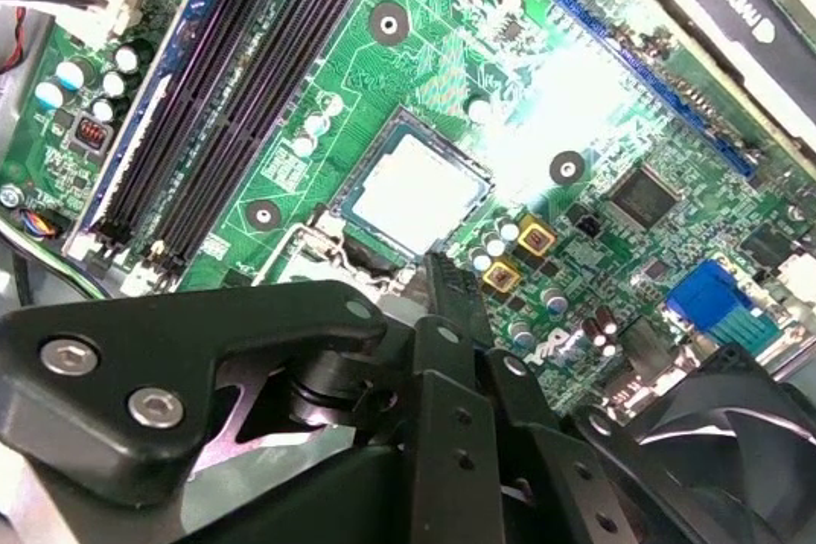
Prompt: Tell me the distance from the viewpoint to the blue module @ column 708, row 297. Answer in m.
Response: 0.217 meters

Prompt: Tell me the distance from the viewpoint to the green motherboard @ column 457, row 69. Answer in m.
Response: 0.187 meters

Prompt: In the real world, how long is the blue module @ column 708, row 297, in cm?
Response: 3.7 centimeters

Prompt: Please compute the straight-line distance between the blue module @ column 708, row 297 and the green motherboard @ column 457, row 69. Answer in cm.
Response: 12.0 centimeters

